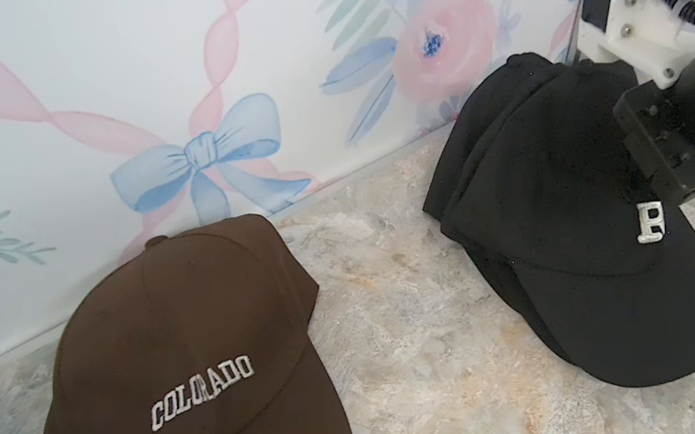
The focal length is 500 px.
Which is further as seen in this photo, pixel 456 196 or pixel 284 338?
pixel 456 196

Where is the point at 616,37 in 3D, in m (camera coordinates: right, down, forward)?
(0.173, -0.108, 0.301)

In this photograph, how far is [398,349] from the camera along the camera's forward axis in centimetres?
40.2

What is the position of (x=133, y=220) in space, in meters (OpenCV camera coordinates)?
(-0.173, 0.005, 0.464)

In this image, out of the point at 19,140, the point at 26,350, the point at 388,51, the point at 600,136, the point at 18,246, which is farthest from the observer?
the point at 388,51

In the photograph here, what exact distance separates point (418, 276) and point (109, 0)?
0.953 feet

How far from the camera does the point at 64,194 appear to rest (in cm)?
42.4

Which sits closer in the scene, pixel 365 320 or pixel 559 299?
pixel 559 299

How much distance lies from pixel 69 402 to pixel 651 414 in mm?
405

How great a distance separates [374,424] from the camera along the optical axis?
0.366m

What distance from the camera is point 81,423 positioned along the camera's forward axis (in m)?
0.352

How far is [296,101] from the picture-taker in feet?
1.590

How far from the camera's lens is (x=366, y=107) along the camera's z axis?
53.3cm

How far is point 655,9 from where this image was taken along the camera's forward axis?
27.7 cm

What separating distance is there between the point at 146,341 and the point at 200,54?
0.204m

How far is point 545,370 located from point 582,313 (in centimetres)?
5.2

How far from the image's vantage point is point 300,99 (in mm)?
486

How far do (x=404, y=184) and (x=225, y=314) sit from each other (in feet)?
0.793

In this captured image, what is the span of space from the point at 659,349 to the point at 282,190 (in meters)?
0.375

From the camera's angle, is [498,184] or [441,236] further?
[441,236]

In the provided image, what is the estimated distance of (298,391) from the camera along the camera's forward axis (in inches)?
14.39

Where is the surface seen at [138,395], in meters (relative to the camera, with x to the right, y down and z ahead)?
(-0.129, 0.108, 0.346)

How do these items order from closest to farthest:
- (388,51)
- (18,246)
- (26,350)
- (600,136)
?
(600,136), (18,246), (26,350), (388,51)
